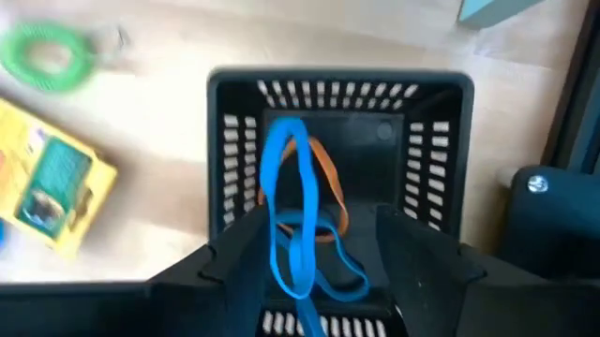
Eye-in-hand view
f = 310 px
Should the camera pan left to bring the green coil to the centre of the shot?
yes
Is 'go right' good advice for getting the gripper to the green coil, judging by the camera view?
no
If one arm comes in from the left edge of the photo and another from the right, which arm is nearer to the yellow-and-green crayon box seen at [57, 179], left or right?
left
